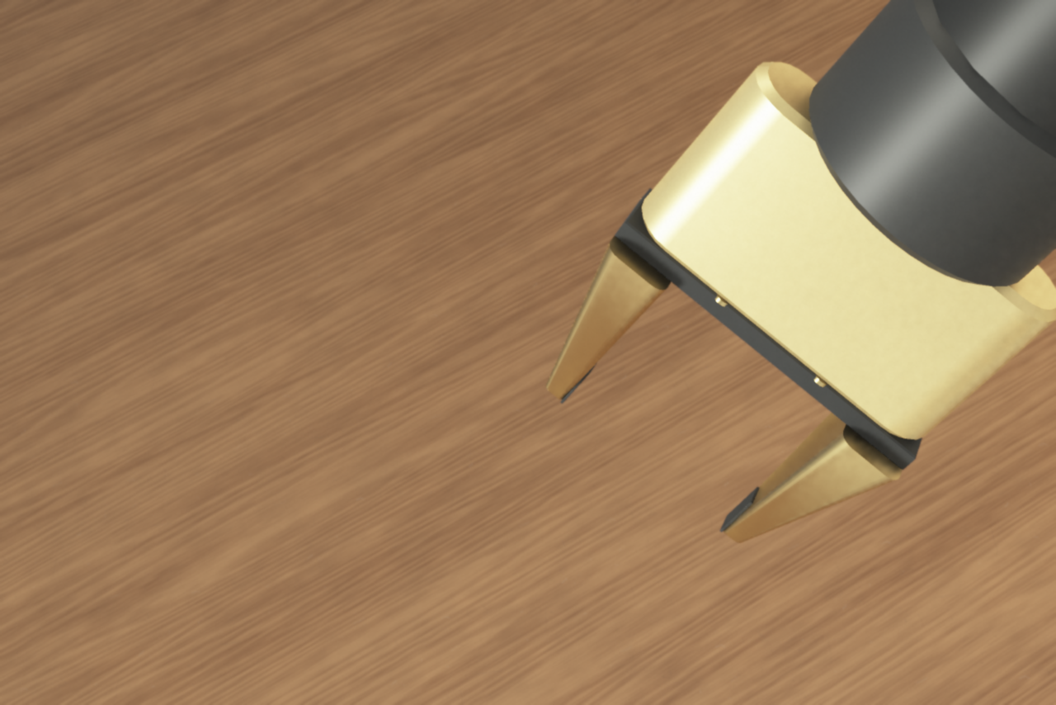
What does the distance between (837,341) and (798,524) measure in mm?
1185

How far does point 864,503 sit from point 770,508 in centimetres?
115.6

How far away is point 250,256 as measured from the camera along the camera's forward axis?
6.716 feet

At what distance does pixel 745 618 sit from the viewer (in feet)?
5.14

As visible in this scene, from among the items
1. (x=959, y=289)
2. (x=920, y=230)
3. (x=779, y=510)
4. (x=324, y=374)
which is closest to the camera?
(x=920, y=230)

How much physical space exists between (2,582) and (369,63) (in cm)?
84.3

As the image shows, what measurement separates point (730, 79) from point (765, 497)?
165.4cm

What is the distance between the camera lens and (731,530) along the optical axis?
0.52 metres

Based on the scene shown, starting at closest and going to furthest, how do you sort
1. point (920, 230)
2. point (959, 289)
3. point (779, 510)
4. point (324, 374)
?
point (920, 230), point (959, 289), point (779, 510), point (324, 374)

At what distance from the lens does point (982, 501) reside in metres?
1.61

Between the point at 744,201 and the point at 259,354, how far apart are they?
59.58 inches

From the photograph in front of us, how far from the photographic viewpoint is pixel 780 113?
439 millimetres

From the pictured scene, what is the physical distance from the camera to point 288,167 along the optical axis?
2.15m

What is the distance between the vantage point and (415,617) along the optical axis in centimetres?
163.7

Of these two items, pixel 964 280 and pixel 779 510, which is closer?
pixel 964 280

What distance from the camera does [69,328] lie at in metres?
2.02

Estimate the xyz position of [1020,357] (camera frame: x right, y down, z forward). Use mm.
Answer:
(474, 4, 1718)

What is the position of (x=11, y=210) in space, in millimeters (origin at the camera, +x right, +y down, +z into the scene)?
(-635, -174, 2197)

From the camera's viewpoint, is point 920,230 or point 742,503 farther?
point 742,503

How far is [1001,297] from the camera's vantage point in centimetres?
44.2

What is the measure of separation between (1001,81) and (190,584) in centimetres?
141.8

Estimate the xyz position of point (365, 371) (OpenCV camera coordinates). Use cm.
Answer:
(-17.1, 2.0, 187.7)

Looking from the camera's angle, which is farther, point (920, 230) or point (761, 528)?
point (761, 528)
